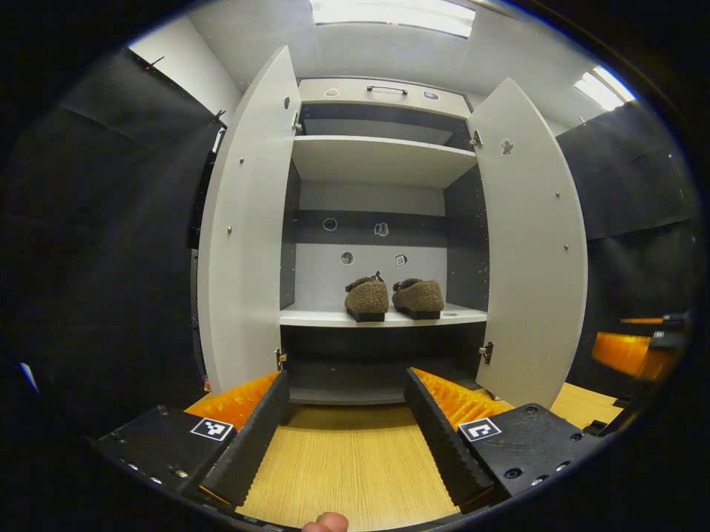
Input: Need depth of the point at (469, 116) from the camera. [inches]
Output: about 19.6 in
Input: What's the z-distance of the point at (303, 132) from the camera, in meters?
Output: about 0.616 m
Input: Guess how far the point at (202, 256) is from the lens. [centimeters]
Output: about 20.8 cm
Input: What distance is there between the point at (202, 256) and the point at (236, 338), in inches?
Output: about 5.1 in
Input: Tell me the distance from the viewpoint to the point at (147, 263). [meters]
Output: about 0.635 m
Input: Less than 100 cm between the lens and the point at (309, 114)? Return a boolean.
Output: true
